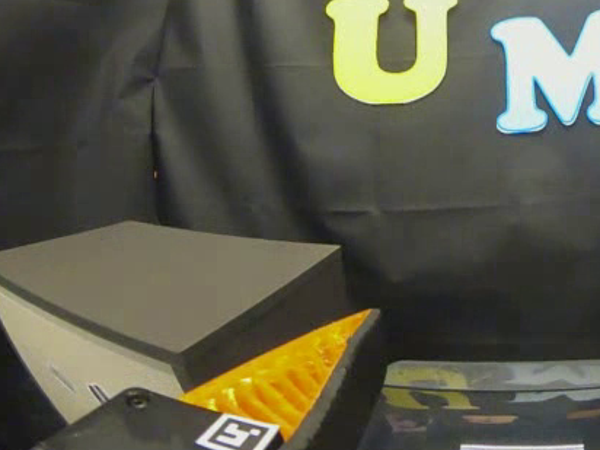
1. What's the camera's distance to point 331,112? Tell me briefly.
The camera sees point 331,112 at a depth of 111.7 centimeters.
2. If I'm looking through this camera, how far away is point 455,174? Tell me briefly.
Along the camera's viewing axis, point 455,174 is 99.4 centimeters out.
3. Depth to point 415,398, please. Tell me briefly.
In this image, the depth of point 415,398 is roughly 58.3 centimeters.
4. In this image, is point 192,152 over 79 centimeters away from the camera? Yes or no?
Yes.
5. Looking at this photo, what's the depth of point 166,153? Tell me briefly.
Point 166,153 appears at a camera distance of 124.1 centimeters.
6. Is point 213,187 farther from the camera than point 399,206, or is it the other way around? Tell me briefly.
Comparing point 213,187 with point 399,206, the object at greater depth is point 213,187.
7. Estimate the true distance between point 192,152 and point 166,153. Tell me briefly.
The distance of point 192,152 from point 166,153 is about 7.7 centimeters.
